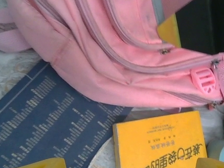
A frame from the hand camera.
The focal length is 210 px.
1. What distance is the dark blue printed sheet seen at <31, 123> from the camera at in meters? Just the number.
0.242
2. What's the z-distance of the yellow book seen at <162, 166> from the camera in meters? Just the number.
0.267
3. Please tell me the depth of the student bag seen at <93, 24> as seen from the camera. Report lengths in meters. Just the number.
0.216
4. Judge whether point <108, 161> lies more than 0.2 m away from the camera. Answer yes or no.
yes
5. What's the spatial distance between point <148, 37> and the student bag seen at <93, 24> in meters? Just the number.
0.064
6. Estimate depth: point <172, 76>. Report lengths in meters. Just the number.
0.265
